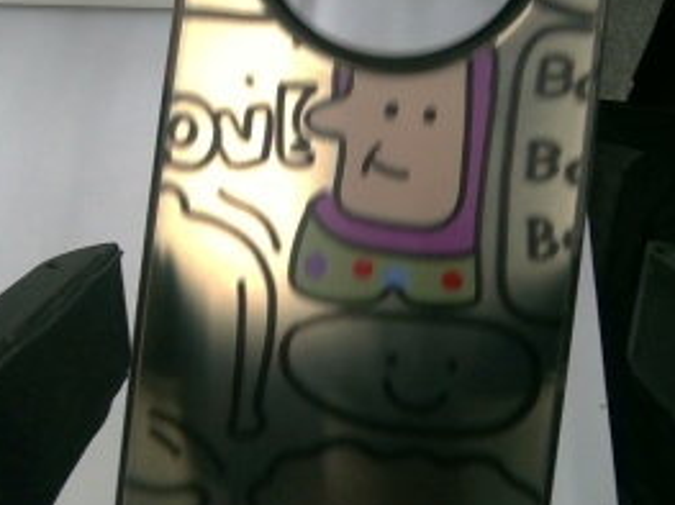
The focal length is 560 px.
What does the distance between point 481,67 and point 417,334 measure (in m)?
0.049

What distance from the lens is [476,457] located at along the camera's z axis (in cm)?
10.1

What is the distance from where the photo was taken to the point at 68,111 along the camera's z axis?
0.238 m

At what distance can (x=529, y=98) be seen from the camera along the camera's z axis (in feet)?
0.325

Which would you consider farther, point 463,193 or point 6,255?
point 6,255

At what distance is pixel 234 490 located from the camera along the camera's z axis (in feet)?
0.334

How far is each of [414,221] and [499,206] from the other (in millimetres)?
15

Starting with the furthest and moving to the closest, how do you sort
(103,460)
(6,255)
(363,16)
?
(6,255) → (103,460) → (363,16)

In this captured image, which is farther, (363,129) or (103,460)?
(103,460)

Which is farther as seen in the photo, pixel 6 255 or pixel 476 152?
pixel 6 255

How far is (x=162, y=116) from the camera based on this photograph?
101 mm

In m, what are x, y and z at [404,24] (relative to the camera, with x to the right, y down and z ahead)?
(0.012, -0.041, 0.099)

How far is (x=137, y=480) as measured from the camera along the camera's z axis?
0.101m

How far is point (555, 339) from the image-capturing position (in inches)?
3.97

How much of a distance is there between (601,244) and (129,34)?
0.272m

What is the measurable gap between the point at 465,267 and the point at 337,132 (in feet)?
0.110

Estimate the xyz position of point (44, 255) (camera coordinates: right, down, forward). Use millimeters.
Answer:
(-116, 1, 215)

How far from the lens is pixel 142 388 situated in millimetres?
101

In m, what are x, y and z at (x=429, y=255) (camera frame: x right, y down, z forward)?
(0.016, 0.000, 0.100)

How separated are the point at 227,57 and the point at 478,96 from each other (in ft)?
0.151

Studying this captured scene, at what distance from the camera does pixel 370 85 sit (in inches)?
3.90

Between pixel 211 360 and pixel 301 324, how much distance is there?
0.018 meters

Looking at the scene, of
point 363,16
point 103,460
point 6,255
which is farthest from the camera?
point 6,255
